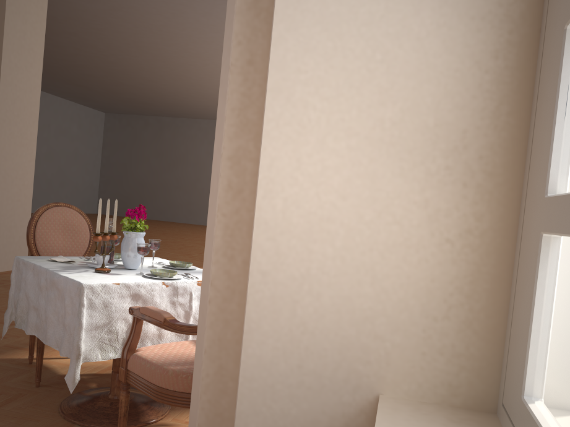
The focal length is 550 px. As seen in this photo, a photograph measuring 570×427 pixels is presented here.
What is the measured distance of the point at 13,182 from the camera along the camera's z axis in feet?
20.3

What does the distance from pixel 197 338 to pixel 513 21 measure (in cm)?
73

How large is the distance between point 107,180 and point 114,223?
20.3m

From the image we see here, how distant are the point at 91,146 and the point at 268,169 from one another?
21763 mm

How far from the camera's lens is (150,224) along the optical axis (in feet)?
59.4

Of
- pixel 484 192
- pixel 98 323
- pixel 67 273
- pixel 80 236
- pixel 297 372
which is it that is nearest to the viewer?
pixel 484 192

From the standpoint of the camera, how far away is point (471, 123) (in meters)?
0.71

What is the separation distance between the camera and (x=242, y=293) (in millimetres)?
968

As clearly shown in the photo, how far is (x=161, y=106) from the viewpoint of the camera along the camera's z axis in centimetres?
1872

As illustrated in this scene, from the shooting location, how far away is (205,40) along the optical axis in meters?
10.4

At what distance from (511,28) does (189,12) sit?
8.95 metres

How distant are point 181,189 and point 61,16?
1154cm

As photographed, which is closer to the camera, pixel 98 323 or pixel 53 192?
pixel 98 323

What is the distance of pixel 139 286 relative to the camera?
221 cm

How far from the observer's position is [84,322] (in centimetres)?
206

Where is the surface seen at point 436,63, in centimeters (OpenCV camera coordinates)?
(20, -20, 72)

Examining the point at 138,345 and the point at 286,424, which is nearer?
the point at 286,424

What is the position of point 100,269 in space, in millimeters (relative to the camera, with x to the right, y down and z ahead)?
(-790, 240, 2341)

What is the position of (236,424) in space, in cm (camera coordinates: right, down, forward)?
(-7, 30, 78)

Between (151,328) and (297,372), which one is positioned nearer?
(297,372)

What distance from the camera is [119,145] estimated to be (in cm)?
2162

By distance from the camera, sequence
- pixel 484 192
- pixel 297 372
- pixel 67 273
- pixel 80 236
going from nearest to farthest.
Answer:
pixel 484 192
pixel 297 372
pixel 67 273
pixel 80 236

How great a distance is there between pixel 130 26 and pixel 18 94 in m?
4.39
